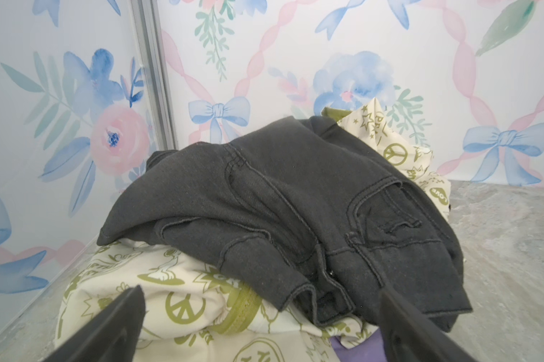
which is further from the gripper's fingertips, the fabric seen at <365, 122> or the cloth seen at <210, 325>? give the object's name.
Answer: The fabric
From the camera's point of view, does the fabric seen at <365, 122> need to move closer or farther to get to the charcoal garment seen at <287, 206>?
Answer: Closer
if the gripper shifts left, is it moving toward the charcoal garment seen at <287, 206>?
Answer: No
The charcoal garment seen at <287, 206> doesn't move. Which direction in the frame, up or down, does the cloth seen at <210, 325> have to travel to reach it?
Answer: Up
